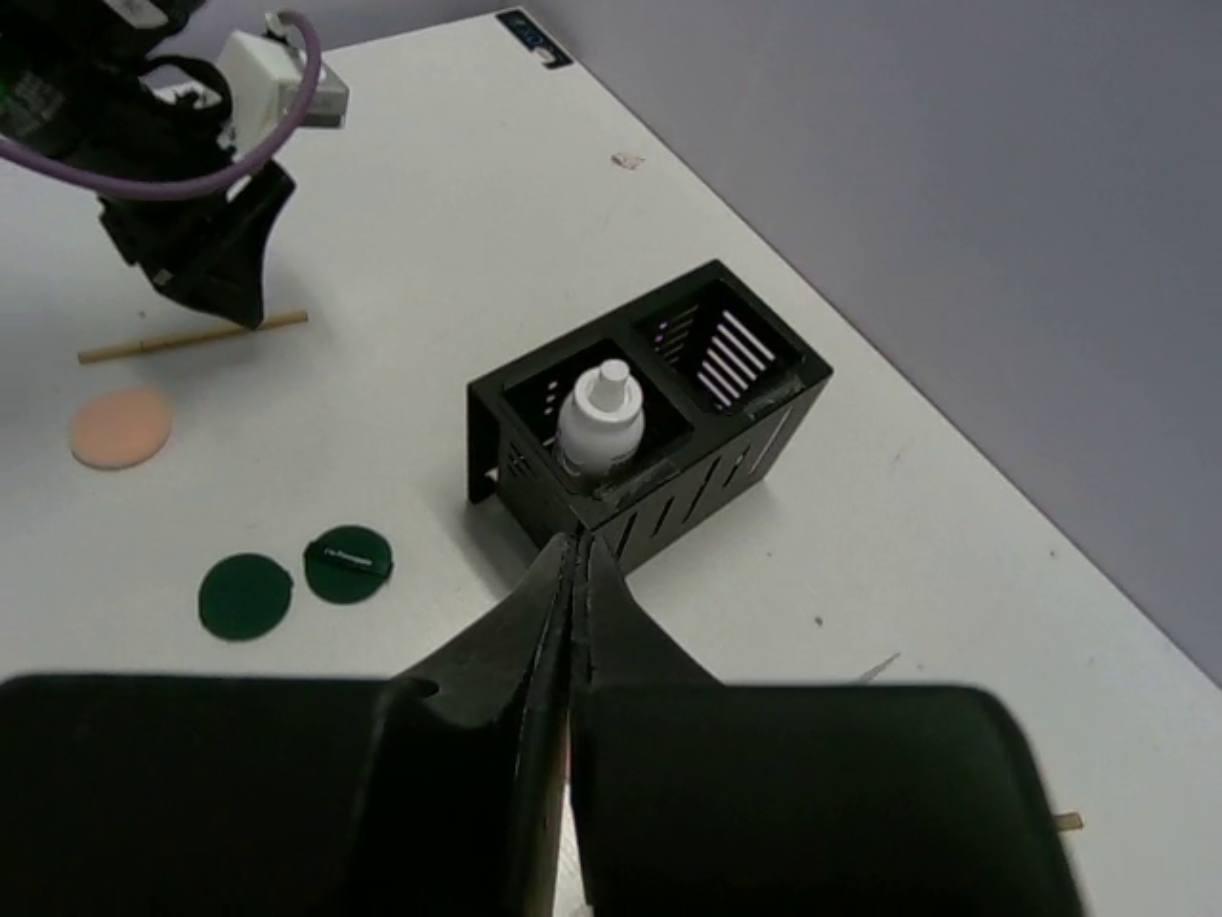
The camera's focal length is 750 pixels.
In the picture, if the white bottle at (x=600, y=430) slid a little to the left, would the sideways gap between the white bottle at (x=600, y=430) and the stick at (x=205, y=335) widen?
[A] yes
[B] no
B
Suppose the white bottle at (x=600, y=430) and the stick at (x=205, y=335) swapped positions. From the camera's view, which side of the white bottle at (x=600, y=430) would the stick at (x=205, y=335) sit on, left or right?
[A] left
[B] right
B
